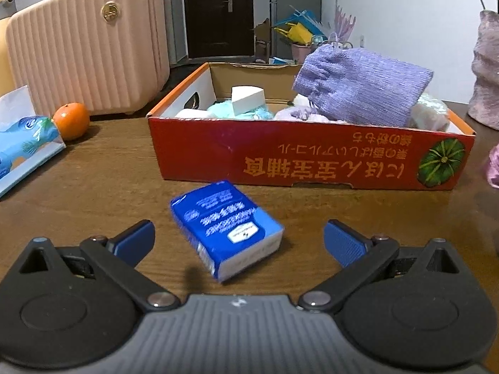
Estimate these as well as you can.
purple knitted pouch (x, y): 362,90
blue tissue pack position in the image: 227,225
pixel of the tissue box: 14,147
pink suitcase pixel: 89,44
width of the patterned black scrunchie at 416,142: Not in the image.
